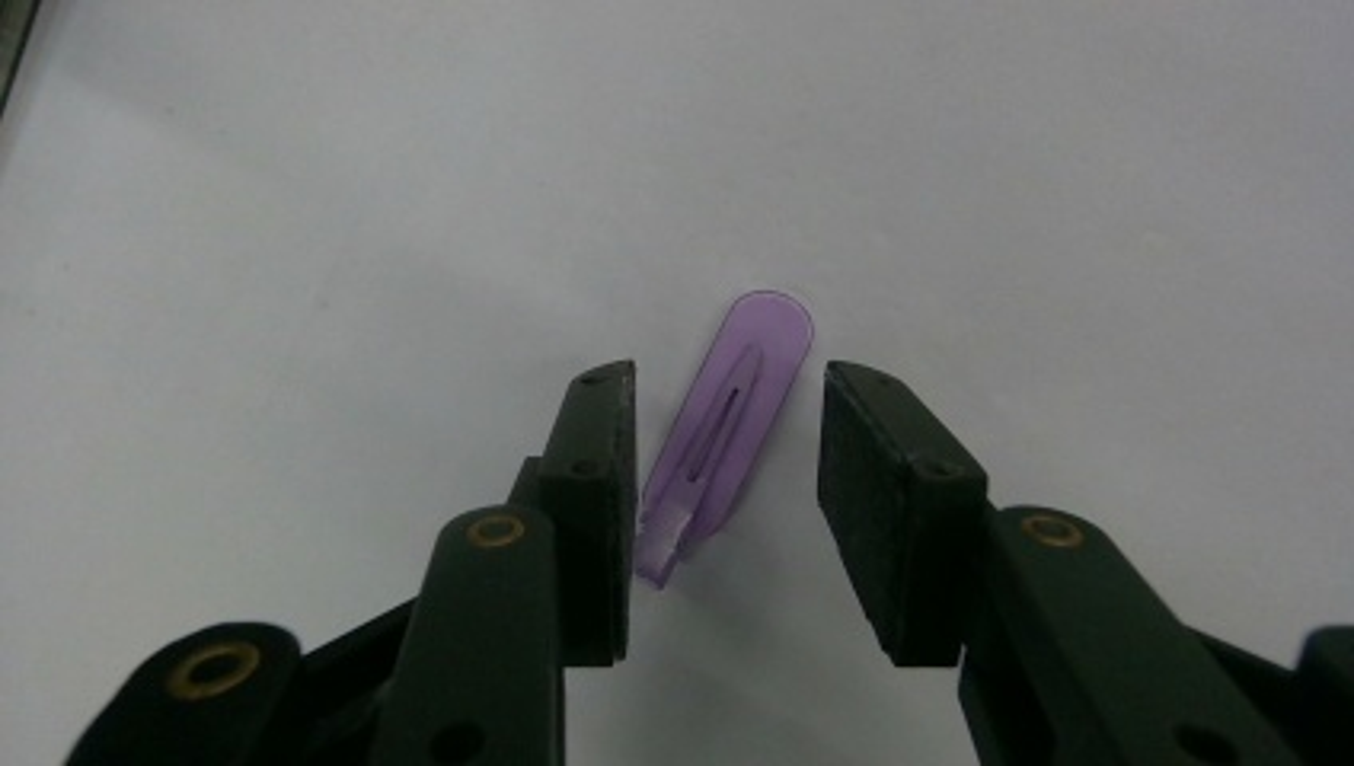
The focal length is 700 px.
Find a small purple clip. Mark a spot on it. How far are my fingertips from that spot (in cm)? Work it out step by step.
Where the fingertips would meet: at (730, 423), depth ≈ 11.2 cm
Small purple clip: at (736, 397), depth ≈ 11.9 cm
Forward = object depth − fingertip depth = 11.9 − 11.2 = 0.7 cm
Right of the fingertips ≈ 0.1 cm
Down from the fingertips ≈ -0.4 cm
Total distance = √(forward² + right² + down²) = √(0.7² + 0.1² + (-0.4)²) = 0.8 cm
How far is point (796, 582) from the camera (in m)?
0.121
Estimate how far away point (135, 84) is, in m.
0.132
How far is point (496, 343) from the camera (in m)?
0.126
